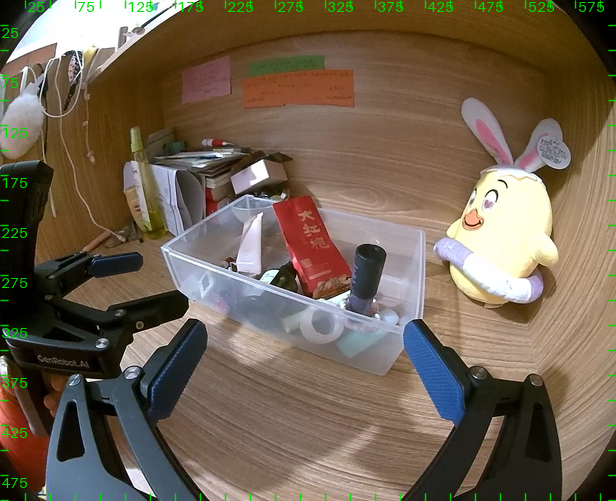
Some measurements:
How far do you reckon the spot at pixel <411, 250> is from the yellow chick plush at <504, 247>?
About 0.123 m apart.
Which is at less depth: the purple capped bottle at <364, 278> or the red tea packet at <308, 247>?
Looks like the purple capped bottle.
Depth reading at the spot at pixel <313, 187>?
Somewhere near 0.420 m.
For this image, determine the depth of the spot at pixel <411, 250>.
Depth: 0.281 m.
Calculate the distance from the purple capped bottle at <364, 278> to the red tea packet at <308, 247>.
Looks like 0.100 m.
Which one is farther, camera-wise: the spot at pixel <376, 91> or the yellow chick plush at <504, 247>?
The spot at pixel <376, 91> sits farther back.
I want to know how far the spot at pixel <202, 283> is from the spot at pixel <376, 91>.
Best guess: 0.359 m.
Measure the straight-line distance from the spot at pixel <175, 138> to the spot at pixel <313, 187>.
Just about 0.383 m.
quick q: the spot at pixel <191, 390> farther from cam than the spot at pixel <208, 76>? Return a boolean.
False
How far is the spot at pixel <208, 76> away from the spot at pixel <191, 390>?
Straight line: 0.544 m.
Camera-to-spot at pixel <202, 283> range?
Close to 0.233 m.
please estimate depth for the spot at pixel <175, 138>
Looks like 0.478 m.
